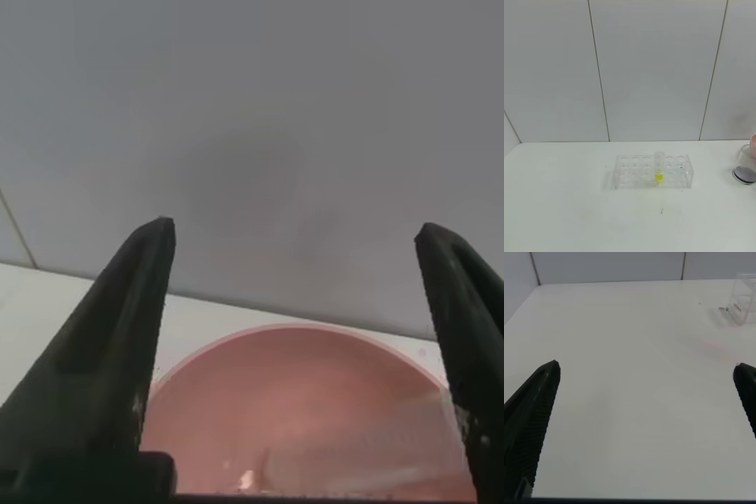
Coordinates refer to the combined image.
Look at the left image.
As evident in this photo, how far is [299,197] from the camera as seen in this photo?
24.1cm

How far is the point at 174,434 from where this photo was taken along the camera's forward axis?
195mm

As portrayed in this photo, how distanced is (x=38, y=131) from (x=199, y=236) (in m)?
0.105

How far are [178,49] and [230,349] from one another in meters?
0.134

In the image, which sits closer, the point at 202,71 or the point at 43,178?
the point at 202,71

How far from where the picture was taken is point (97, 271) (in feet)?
1.062

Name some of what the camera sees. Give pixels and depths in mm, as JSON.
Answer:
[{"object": "pink bowl", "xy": [294, 406], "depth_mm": 224}]

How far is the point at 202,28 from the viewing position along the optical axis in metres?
0.189

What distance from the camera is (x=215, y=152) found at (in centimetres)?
23.1

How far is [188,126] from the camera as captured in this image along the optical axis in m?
0.224

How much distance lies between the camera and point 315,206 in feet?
0.795

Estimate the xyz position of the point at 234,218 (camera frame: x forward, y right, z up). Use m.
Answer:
(0.261, -0.010, 0.019)

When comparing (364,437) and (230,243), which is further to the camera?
(230,243)

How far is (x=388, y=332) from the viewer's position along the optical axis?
0.304 m

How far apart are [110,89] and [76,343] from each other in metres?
0.171

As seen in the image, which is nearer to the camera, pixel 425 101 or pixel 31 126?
pixel 425 101

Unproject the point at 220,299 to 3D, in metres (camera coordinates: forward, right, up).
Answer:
(0.316, -0.022, -0.033)

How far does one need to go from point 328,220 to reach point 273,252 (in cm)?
4.3
